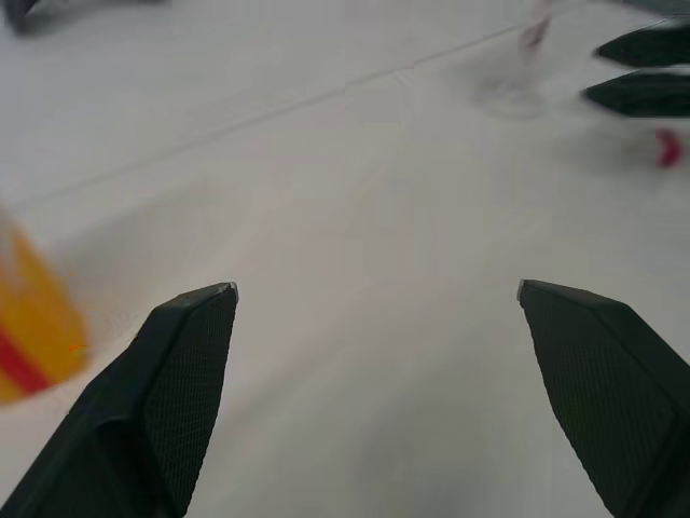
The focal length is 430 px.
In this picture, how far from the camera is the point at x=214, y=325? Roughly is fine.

9 centimetres

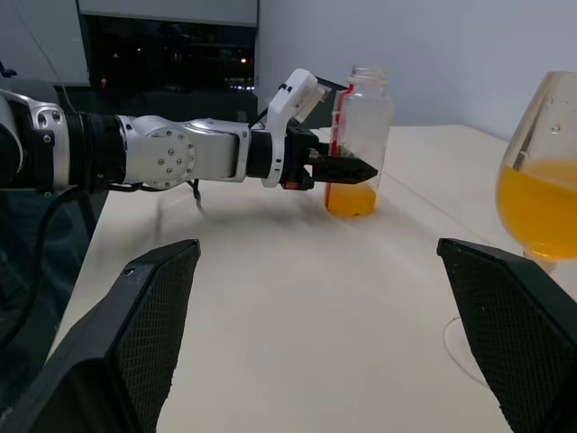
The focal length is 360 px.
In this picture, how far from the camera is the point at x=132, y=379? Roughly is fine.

6 centimetres

